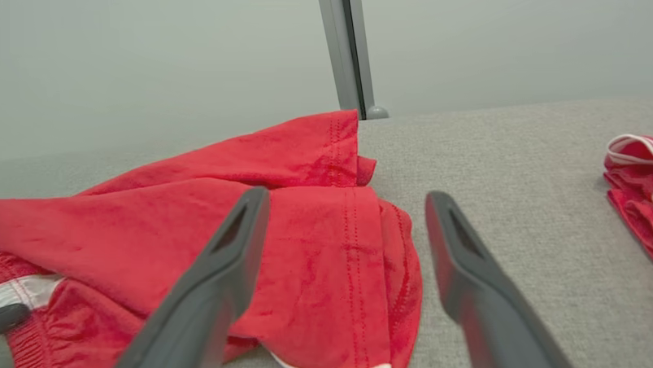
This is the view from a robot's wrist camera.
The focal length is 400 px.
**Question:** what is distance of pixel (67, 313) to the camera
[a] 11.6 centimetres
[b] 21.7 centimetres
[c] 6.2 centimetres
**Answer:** b

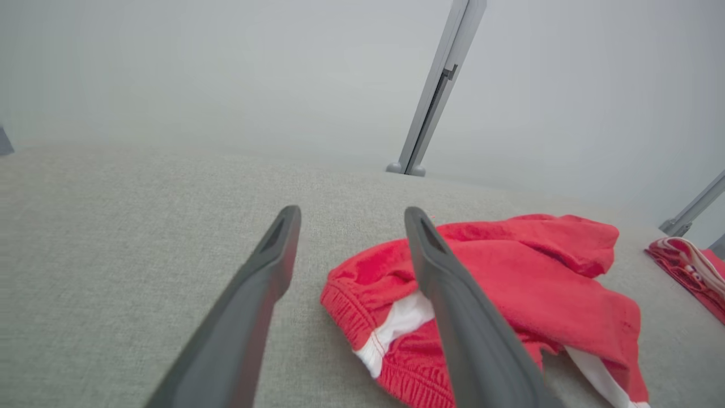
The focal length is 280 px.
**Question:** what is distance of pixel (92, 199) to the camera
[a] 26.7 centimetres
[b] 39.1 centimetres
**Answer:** a

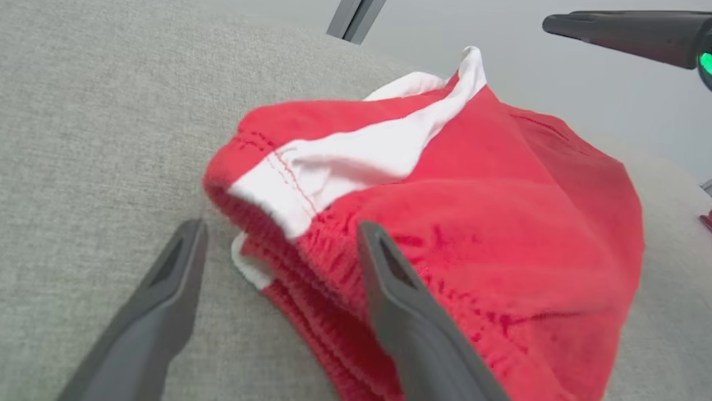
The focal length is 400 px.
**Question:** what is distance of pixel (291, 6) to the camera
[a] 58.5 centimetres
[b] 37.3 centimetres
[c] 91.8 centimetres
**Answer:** a

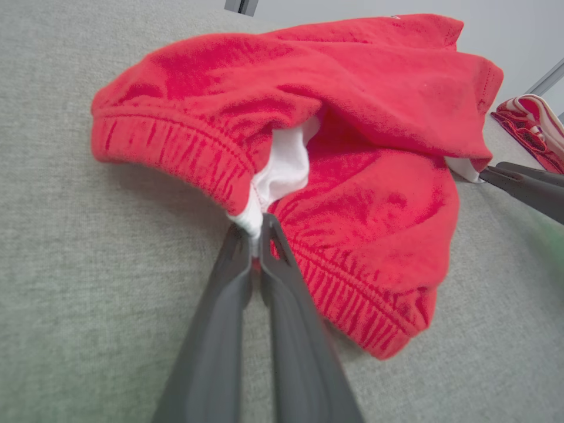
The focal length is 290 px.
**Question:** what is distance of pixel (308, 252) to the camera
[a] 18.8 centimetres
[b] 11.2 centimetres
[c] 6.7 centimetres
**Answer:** b

